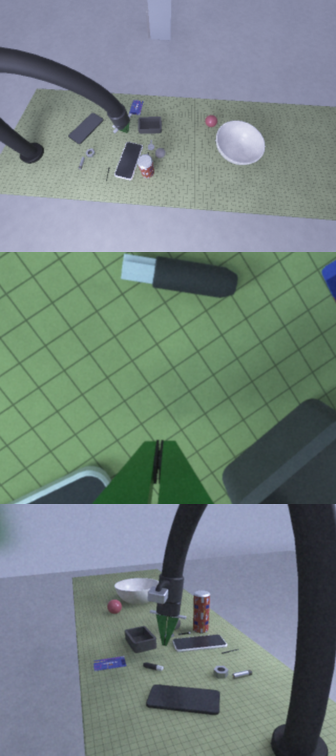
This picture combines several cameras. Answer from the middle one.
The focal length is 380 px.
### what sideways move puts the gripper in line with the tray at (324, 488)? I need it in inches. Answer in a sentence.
In the left-right direction, the tray at (324, 488) is displaced from the claw by 3.6 in right.

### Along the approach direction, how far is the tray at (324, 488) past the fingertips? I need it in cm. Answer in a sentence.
In the gripper's forward direction, the gap from the tips to the tray at (324, 488) measures 3.5 cm.

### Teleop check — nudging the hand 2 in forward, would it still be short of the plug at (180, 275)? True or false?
False

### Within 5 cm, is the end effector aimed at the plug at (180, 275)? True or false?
False

